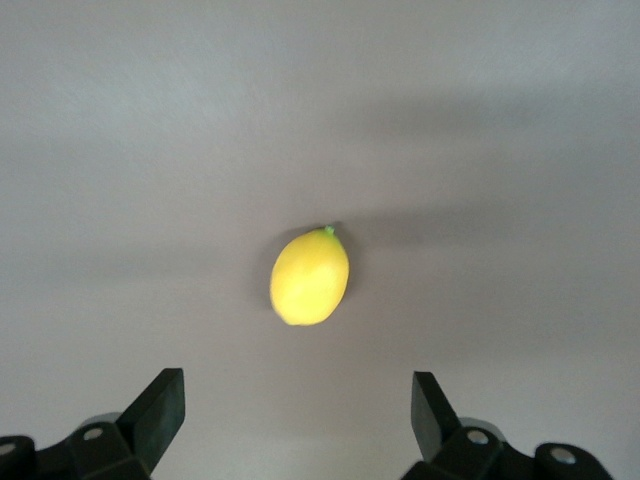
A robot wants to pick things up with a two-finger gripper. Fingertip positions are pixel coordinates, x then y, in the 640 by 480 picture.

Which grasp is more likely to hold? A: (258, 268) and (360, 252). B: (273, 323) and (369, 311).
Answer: A

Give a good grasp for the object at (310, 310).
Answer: [[261, 271], [358, 277]]

